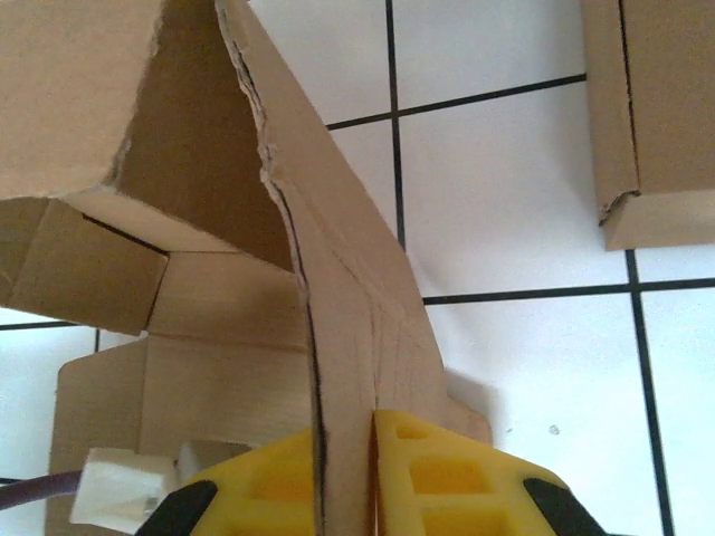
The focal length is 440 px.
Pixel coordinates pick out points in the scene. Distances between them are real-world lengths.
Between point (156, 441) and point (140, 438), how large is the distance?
0.012m

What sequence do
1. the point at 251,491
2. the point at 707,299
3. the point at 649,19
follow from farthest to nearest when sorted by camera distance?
the point at 707,299 > the point at 649,19 > the point at 251,491

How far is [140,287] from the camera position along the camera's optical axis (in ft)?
0.827

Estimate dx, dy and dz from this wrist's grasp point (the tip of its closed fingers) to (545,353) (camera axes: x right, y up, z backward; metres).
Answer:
(0.081, -0.001, -0.100)

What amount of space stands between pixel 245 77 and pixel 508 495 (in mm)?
73

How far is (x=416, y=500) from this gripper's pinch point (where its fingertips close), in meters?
0.036

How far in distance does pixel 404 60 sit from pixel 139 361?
0.229 metres

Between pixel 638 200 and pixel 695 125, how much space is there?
2.8 cm

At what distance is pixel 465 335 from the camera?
20.5 centimetres

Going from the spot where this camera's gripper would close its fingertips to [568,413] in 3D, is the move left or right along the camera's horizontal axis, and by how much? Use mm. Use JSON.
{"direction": "right", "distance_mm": 88}

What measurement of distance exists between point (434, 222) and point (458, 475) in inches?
6.29

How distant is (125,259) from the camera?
0.240 meters

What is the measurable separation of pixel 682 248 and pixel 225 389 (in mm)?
227

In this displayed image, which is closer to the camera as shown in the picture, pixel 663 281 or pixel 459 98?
pixel 663 281

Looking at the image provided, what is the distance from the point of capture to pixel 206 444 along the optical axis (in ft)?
0.510

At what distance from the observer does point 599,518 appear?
17.7 cm

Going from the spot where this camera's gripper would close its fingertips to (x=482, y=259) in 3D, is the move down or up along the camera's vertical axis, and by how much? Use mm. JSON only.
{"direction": "up", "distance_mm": 41}

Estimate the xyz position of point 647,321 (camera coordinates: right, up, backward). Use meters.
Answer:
(0.121, -0.020, -0.182)

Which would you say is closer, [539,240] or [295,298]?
[539,240]

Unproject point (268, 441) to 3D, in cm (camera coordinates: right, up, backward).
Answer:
(-4.6, -8.7, -22.7)

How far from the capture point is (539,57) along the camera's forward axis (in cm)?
21.3

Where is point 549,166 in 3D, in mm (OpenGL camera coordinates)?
(89, 49, -204)

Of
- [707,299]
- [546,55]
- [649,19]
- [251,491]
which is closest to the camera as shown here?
[251,491]

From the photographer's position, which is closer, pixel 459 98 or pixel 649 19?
pixel 649 19

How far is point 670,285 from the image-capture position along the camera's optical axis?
18.1cm

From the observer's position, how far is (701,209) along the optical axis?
0.493 ft

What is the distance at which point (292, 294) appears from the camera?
23.7cm
